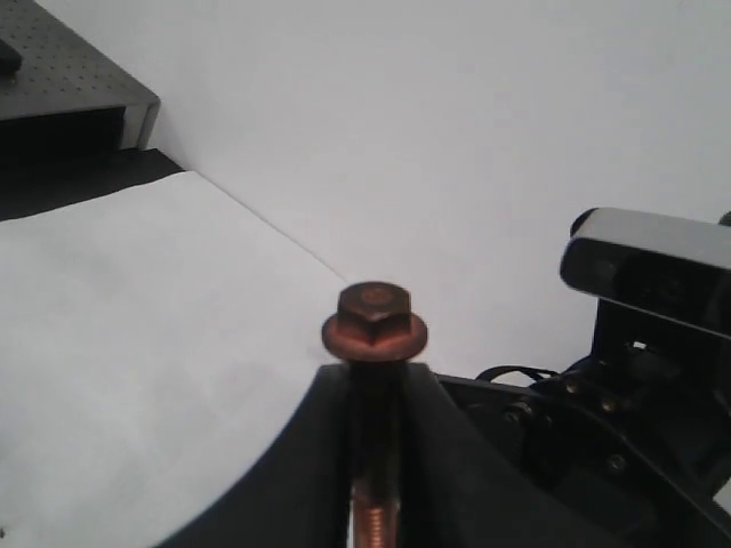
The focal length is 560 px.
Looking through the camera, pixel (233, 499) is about 7.1 cm away.
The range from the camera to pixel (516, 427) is 17.3 cm.
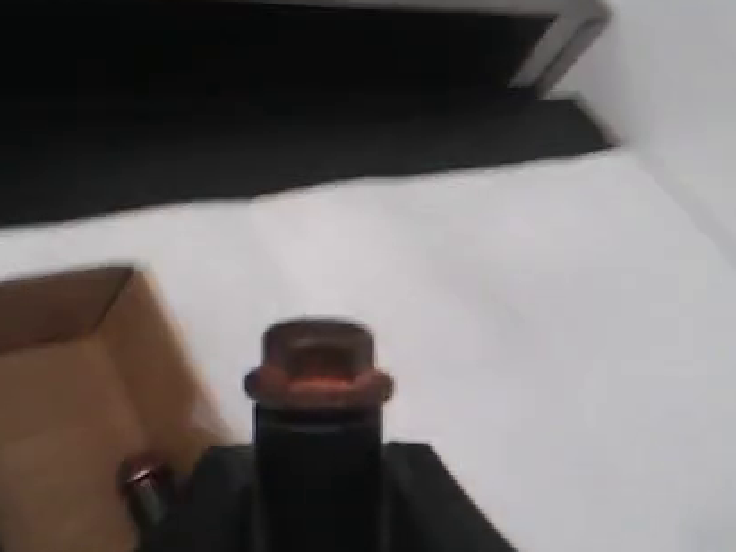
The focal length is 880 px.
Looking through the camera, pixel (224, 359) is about 34.7 cm away.
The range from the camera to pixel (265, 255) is 38.9 cm.
